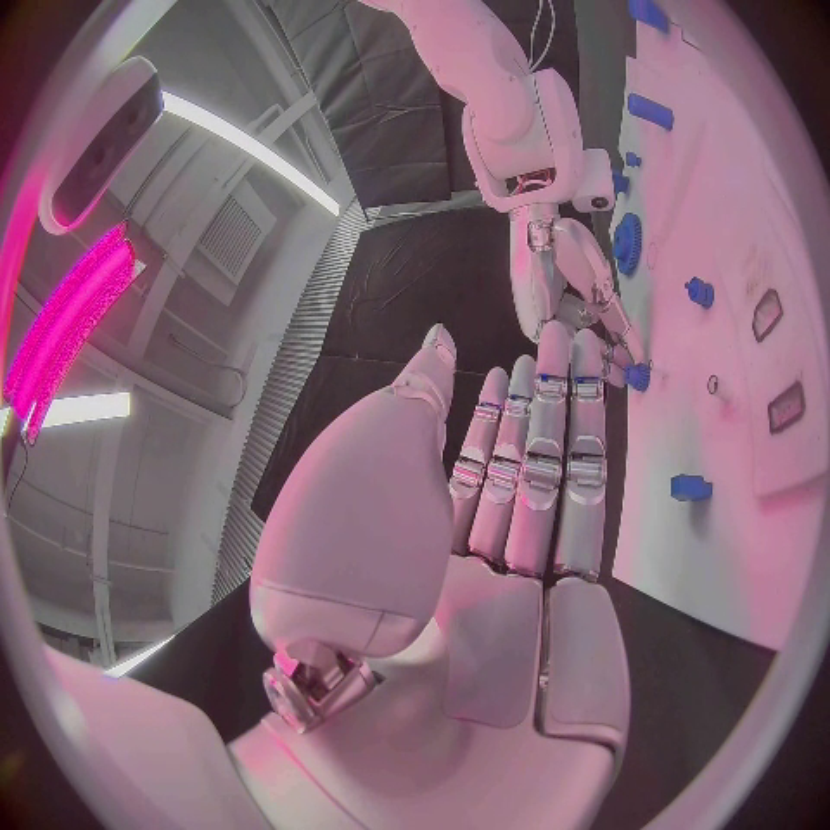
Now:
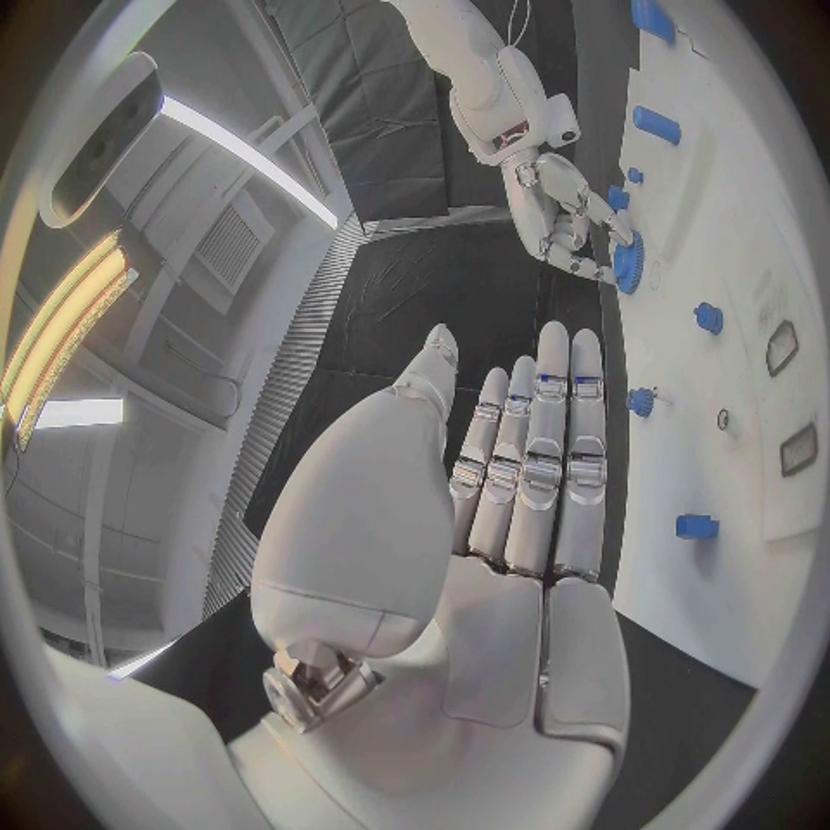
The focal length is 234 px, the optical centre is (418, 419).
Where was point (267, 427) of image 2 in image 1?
[273, 415]
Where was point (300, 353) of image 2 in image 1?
[304, 341]
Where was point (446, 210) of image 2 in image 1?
[449, 194]
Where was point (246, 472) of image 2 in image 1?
[253, 460]
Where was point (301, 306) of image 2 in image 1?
[305, 294]
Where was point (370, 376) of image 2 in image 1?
[374, 361]
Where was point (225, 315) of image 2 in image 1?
[229, 306]
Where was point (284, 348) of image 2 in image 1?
[288, 336]
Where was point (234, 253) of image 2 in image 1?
[236, 244]
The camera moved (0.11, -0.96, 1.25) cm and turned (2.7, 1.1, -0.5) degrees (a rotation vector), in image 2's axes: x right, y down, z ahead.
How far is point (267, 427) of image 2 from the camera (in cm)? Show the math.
Same point in image 1: (273, 415)
Lens distortion: too large to triangulate
Depth ≈ 128.4 cm
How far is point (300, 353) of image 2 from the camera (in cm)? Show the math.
Same point in image 1: (304, 341)
Lens distortion: too large to triangulate
Depth ≈ 135.0 cm
